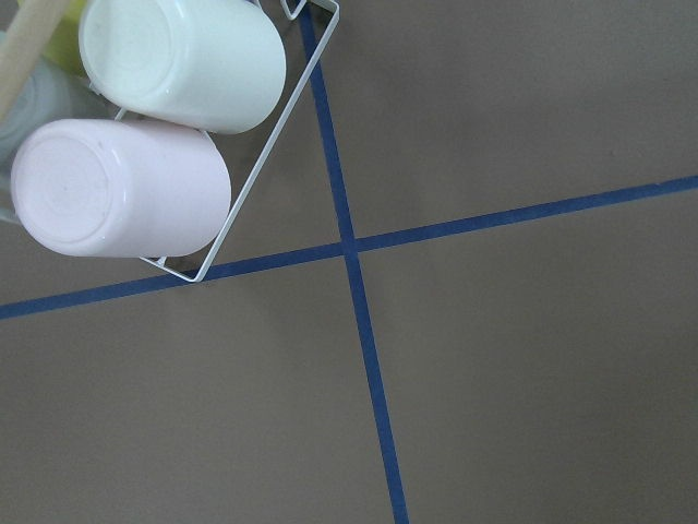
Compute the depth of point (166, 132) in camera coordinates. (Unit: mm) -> Somewhere near 242mm.
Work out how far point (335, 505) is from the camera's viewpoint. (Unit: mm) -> Somewhere near 358mm.
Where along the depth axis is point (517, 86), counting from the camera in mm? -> That's 378mm.
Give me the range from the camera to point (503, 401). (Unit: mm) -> Somewhere near 364mm.
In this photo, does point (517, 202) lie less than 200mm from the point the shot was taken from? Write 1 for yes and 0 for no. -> 0
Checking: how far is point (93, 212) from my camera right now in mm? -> About 206mm from the camera.
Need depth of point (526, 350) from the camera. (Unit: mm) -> That's 367mm.
